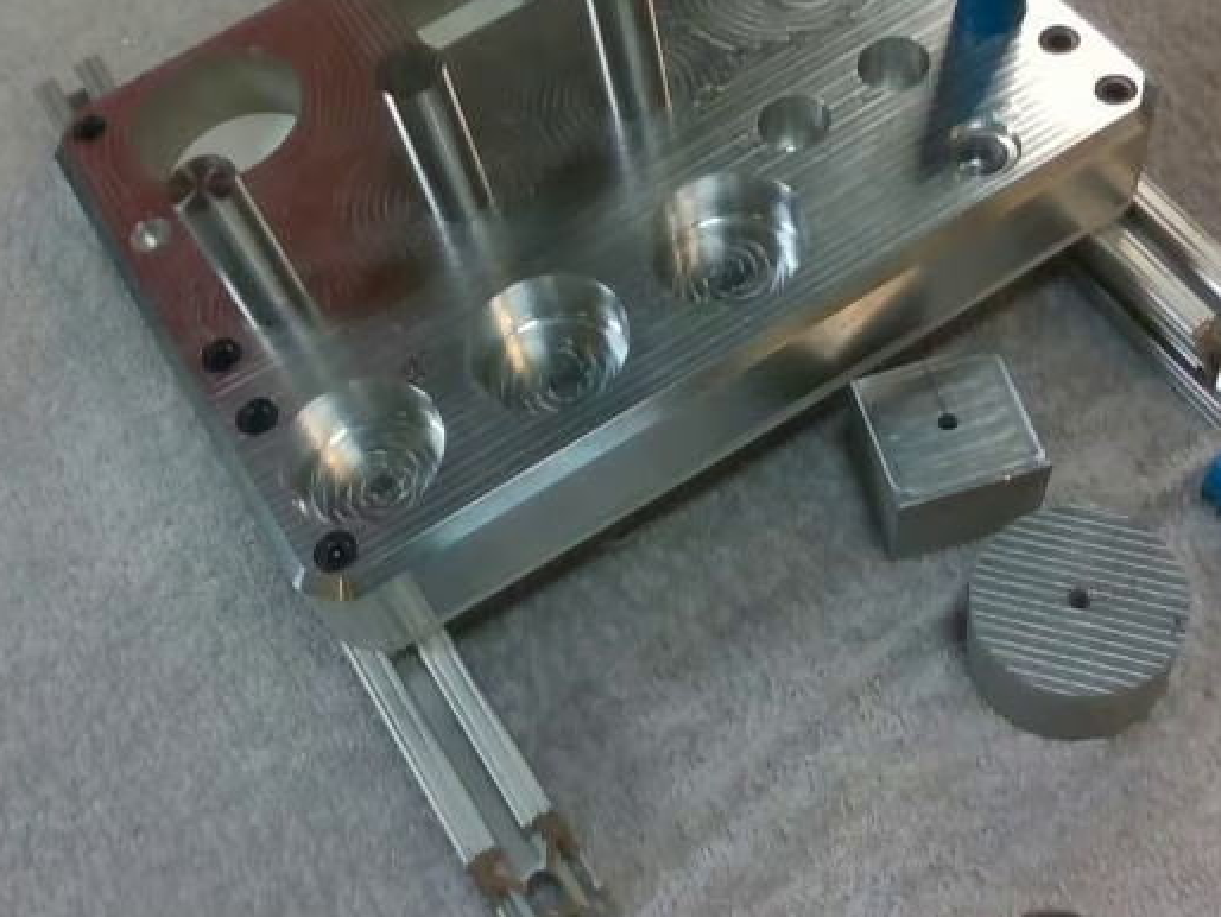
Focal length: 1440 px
A person faces the camera. To push the square metal block near (953,454) toward the metal fixture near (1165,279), which way should they slide it, their right or left? Answer: left
Which of the metal fixture or the square metal block near (953,454) does not have the other one to its left, from the camera's view? Answer: the square metal block
